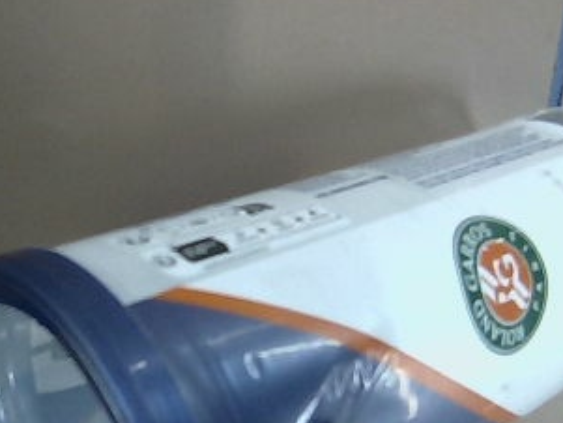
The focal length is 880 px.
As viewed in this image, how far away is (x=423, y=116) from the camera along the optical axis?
0.274m

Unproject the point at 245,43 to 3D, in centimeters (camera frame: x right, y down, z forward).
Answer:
(-0.9, -4.1, 21.6)

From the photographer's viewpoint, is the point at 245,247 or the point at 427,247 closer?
the point at 245,247

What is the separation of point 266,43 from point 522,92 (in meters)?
0.124

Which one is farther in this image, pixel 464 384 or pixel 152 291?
pixel 464 384

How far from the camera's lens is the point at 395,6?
9.96 inches

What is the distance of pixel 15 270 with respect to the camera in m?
0.131

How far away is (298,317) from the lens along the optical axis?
0.143 m

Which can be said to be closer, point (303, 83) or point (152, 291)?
point (152, 291)

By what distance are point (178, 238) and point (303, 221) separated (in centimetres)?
2.6

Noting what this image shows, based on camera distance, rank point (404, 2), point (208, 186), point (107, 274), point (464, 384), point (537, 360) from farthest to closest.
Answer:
point (404, 2) → point (208, 186) → point (537, 360) → point (464, 384) → point (107, 274)

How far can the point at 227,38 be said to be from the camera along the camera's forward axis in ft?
0.692

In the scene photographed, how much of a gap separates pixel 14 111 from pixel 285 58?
0.078 meters

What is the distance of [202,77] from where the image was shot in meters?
0.208

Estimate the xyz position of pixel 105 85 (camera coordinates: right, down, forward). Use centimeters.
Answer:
(-3.8, -2.7, 18.9)

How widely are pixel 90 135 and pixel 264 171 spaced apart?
56mm

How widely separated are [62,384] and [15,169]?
4.5 cm

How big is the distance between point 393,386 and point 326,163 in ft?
0.337

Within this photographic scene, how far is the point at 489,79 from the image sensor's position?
11.59 inches

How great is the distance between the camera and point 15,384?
6.54 inches

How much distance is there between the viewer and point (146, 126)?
0.655 feet

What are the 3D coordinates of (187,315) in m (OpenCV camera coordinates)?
(-0.014, 0.016, 0.132)

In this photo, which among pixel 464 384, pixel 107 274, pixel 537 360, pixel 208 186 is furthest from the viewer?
pixel 208 186
